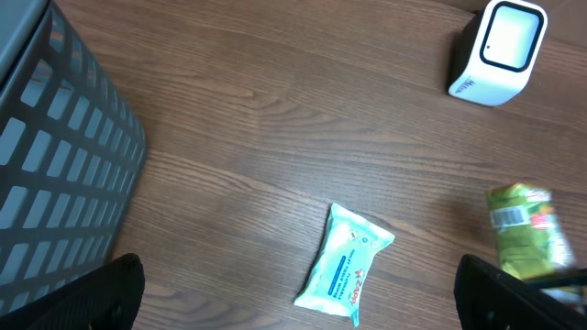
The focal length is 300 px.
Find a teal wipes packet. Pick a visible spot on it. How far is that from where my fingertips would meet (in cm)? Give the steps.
Where the fingertips would meet: pixel (292, 271), depth ≈ 9.5 cm
Teal wipes packet: pixel (355, 238), depth ≈ 37.3 cm
Ahead = object depth - fingertip depth = 37.3 - 9.5 = 27.8 cm
Right of the fingertips ≈ 7.6 cm
Down from the fingertips ≈ 5.7 cm
Total distance = √(ahead² + right² + down²) = √(27.8² + 7.6² + 5.7²) = 29.4 cm
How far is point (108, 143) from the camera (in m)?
0.280
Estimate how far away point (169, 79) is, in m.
0.423
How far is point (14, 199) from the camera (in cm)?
17.9
